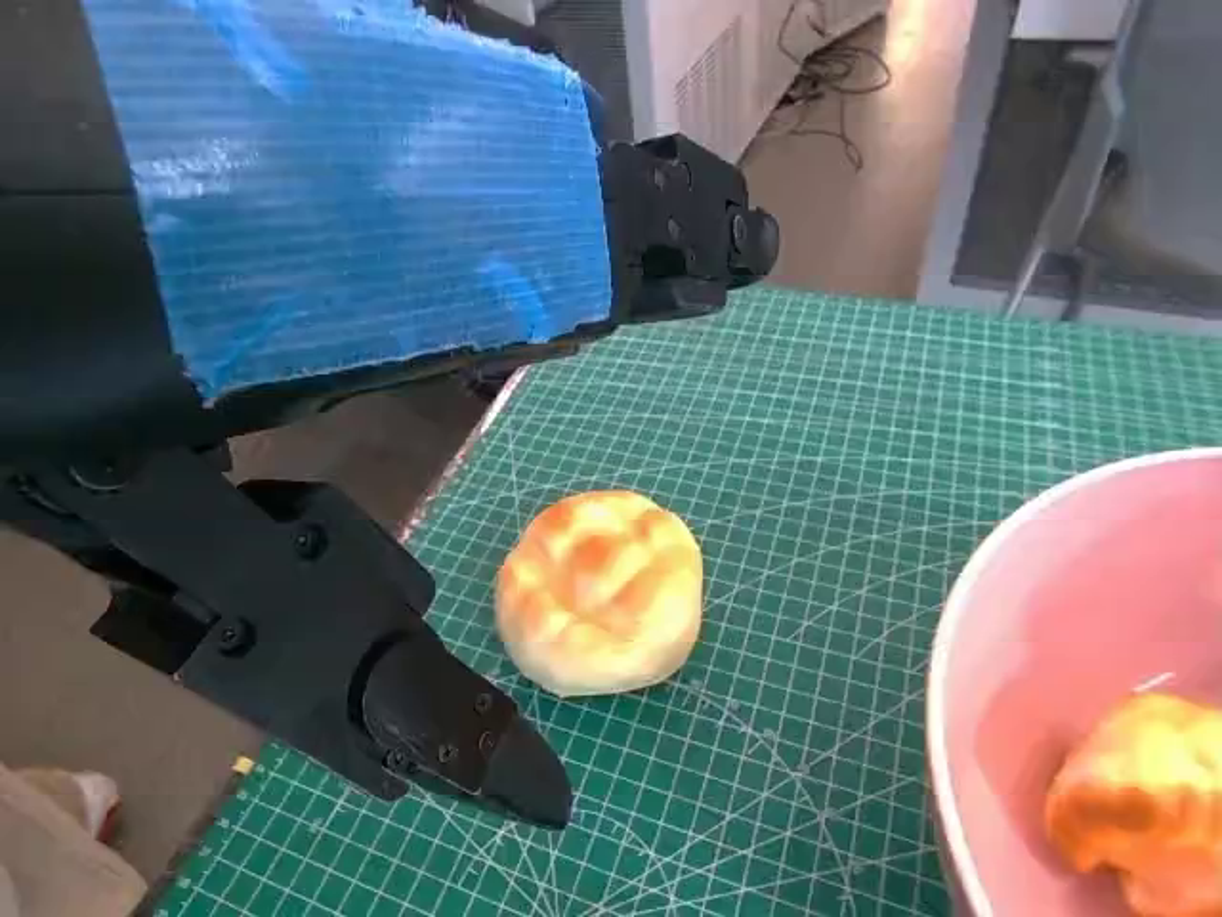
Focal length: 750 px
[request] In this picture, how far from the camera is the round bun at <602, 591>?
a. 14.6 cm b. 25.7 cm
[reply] b
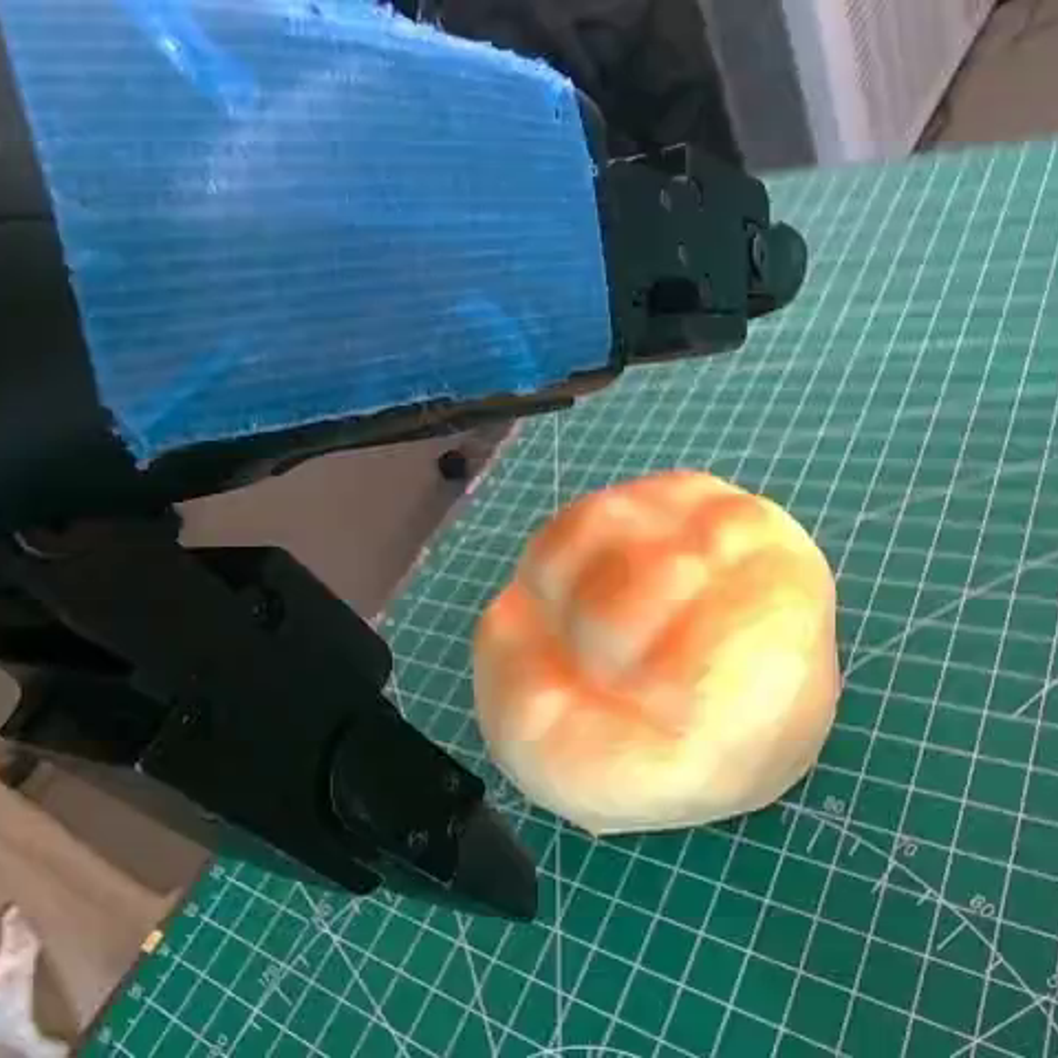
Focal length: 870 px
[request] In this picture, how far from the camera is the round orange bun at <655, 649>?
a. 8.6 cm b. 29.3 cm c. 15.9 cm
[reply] c
